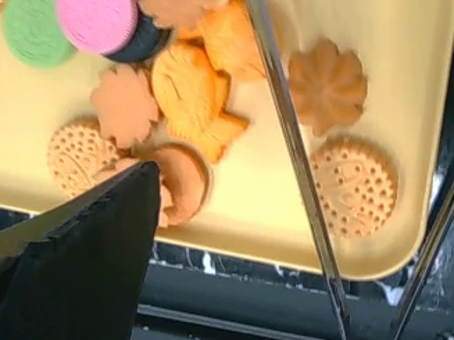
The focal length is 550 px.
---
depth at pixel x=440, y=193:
257mm
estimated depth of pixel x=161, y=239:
312mm
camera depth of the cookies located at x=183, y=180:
296mm
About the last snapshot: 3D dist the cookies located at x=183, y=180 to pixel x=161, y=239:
38mm
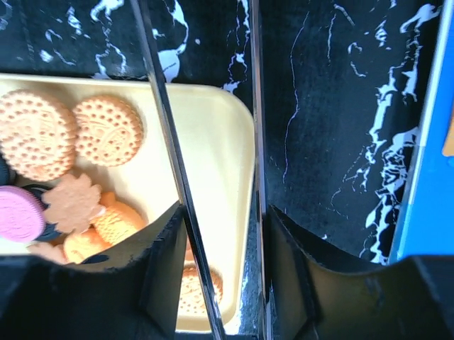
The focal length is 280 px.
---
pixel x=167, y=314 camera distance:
99mm
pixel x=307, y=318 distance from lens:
69mm
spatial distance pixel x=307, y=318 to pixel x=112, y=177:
177mm
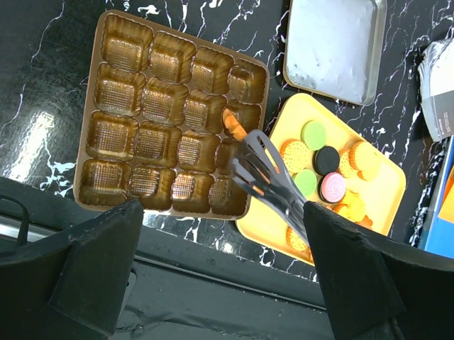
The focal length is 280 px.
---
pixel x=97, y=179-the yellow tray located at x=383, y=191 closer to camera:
pixel x=97, y=179
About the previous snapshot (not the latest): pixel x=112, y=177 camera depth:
206mm
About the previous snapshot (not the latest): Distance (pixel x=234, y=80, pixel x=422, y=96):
127mm
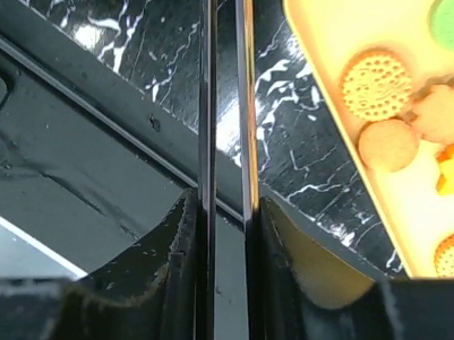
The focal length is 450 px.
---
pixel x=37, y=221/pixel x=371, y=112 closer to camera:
pixel x=371, y=112
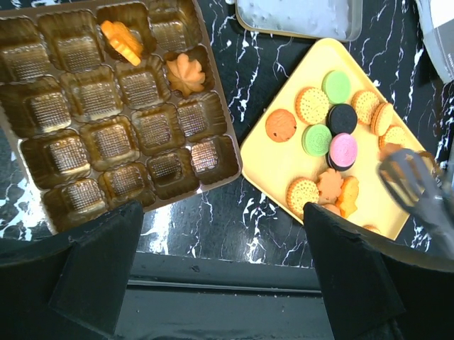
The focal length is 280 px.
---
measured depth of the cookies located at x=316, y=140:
367mm
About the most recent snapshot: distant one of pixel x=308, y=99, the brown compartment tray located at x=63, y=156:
pixel x=308, y=99
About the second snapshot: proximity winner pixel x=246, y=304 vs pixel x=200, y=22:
pixel x=200, y=22
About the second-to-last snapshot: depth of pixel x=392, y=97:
297mm
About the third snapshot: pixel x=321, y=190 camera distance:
417mm
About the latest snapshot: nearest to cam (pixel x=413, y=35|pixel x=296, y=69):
pixel x=296, y=69
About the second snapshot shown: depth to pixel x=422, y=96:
185mm
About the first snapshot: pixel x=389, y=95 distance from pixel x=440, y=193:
55mm
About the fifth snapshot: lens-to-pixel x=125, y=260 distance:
123mm
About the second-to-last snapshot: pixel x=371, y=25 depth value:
289mm
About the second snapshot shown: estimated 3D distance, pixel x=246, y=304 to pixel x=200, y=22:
237mm
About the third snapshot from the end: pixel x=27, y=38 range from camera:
262mm
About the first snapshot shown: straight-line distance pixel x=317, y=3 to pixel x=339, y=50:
25mm
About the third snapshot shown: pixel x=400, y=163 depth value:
516mm
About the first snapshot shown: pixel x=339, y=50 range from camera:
252mm
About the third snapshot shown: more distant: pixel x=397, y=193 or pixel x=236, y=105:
pixel x=397, y=193
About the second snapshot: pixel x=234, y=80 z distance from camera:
182mm
